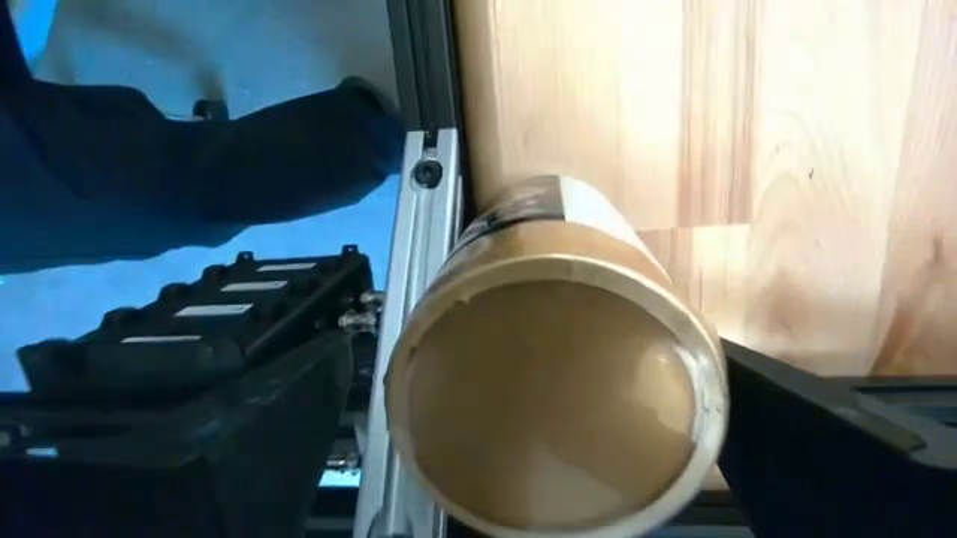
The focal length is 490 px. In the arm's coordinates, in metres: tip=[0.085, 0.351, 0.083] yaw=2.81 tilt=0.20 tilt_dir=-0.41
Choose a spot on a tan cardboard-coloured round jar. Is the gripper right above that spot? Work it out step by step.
Tan cardboard-coloured round jar: at (554, 390)
Where the gripper would land: (526, 354)
Offset right in the image ≈ 0.008 m
Offset up in the image ≈ 0.009 m (as if seen from straight overhead; perspective puts the point's pixel below the landing spot)
Image right, in the arm's axes = (cos(yaw), sin(yaw)) = (cos(2.81), sin(2.81)) = (-0.946, 0.326)
Image up, in the arm's axes = (-sin(yaw), cos(yaw)) = (-0.326, -0.946)
Move = offset right · image right + offset up · image up = 0.008 · (-0.946, 0.326) + 0.009 · (-0.326, -0.946) = (-0.011, -0.006) m
New position = tip + move = (0.085, 0.351) + (-0.011, -0.006) = (0.074, 0.345) m
Length of the move = √((-0.011)² + (-0.006)²) = 0.013 m
Lined up (within 0.02 m)? 0.013 < 0.02, so yes
